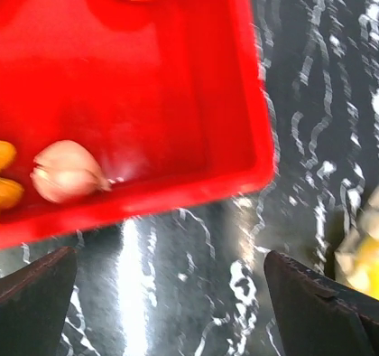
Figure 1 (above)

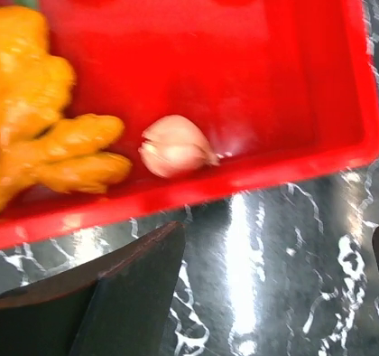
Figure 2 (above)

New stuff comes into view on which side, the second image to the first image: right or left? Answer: right
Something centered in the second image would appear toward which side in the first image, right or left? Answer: left
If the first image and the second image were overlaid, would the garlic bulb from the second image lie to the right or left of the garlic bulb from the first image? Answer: right
